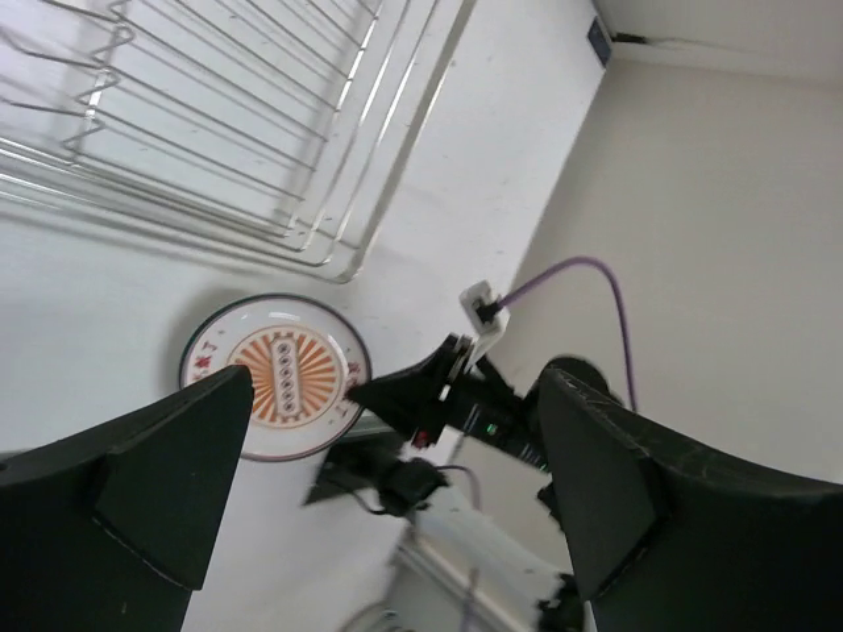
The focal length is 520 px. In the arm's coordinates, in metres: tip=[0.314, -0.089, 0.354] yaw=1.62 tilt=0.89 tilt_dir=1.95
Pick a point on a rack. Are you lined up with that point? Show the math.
Rack: at (246, 131)
Spot straight below the gripper: (3, 146)
Gap right in the image ≈ 0.175 m
Gap up in the image ≈ -0.028 m, after correcting for the viewing angle (in raw pixels, the point is above the landing spot)
Image right, in the arm's axes = (cos(yaw), sin(yaw)) = (cos(1.62), sin(1.62)) = (-0.049, 0.999)
Image up, in the arm's axes = (-sin(yaw), cos(yaw)) = (-0.999, -0.049)
Move = gap right · image right + gap up · image up = 0.175 · (-0.049, 0.999) + (-0.028) · (-0.999, -0.049) = (0.019, 0.176) m
New position = tip + move = (0.314, -0.089) + (0.019, 0.176) = (0.333, 0.087) m
Length of the move = √(0.019² + 0.176²) = 0.177 m
Lined up (within 0.02 m)? 0.177 ≥ 0.02, so no
